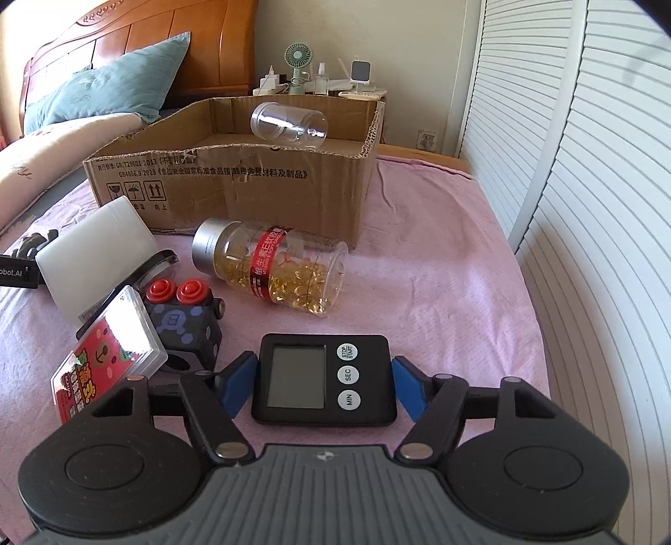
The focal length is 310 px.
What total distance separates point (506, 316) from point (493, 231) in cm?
11.5

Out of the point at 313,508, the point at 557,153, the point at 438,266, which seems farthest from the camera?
the point at 557,153

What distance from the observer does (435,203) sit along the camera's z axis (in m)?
0.296

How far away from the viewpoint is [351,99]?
356 millimetres

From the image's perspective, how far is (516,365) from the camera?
0.514ft

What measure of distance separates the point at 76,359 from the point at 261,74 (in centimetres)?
129.9

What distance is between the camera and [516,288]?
20.9 centimetres

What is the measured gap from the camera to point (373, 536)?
0.117ft

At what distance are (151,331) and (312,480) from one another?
11.1 centimetres

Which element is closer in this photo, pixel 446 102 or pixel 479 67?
pixel 479 67

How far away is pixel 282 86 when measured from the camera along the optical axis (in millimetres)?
1002

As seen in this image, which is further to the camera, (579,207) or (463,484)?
(579,207)

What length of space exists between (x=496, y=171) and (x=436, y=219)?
670 millimetres

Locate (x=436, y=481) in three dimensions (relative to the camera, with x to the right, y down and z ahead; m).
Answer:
(0.020, 0.036, 0.047)

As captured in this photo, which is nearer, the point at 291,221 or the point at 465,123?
the point at 291,221

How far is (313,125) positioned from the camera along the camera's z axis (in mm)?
332

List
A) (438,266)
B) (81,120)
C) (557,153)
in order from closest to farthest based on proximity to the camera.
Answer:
(438,266)
(557,153)
(81,120)

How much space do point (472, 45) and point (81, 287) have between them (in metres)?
1.365

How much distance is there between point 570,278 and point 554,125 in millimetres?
275

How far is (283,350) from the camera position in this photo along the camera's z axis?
0.141 meters

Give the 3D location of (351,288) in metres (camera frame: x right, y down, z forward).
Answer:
(0.017, 0.001, 0.207)

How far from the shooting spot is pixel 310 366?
5.34 inches

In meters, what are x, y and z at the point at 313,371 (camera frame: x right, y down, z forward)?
(-0.005, 0.037, 0.134)
